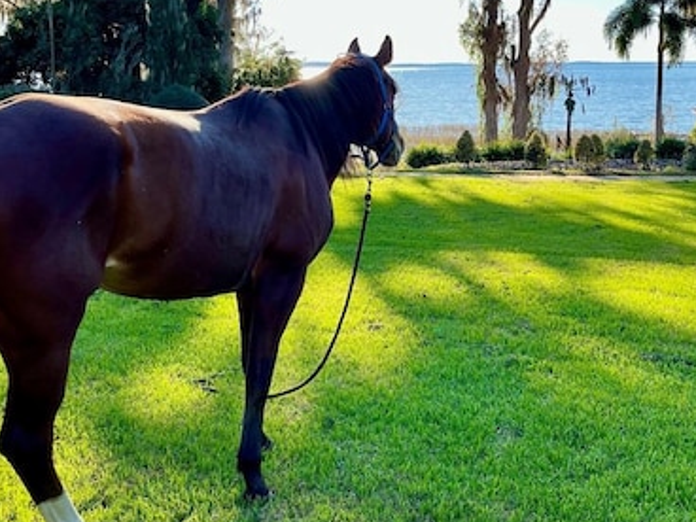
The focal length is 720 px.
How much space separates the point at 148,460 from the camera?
2.62 m

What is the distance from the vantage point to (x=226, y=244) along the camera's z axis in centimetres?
218

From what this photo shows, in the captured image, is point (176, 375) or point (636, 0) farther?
point (636, 0)

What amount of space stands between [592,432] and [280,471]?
1.19 m

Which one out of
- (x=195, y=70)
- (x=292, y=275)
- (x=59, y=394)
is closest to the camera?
(x=59, y=394)

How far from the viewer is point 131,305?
471 cm

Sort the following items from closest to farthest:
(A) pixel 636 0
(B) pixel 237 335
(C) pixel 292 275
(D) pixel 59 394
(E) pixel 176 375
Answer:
1. (D) pixel 59 394
2. (C) pixel 292 275
3. (E) pixel 176 375
4. (B) pixel 237 335
5. (A) pixel 636 0

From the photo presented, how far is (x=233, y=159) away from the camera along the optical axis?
7.24 ft

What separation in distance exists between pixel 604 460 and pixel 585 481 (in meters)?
0.18

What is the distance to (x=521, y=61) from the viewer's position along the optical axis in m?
18.5

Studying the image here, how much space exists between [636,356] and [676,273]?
7.02 feet

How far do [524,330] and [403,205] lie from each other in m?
5.28

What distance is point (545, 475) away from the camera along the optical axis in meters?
2.46

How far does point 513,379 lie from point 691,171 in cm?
1250

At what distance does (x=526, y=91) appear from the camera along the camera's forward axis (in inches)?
730

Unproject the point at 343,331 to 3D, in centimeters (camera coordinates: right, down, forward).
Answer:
(-2, 39, 407)

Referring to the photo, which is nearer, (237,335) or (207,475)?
(207,475)

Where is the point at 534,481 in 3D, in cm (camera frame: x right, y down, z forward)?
(62, 73, 242)

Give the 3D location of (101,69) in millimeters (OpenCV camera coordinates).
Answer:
(-4633, -3629, 13423)

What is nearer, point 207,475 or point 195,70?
point 207,475

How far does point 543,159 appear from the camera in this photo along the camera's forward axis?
1455cm

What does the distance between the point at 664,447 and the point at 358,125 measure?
65.0 inches

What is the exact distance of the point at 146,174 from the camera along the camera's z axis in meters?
1.95
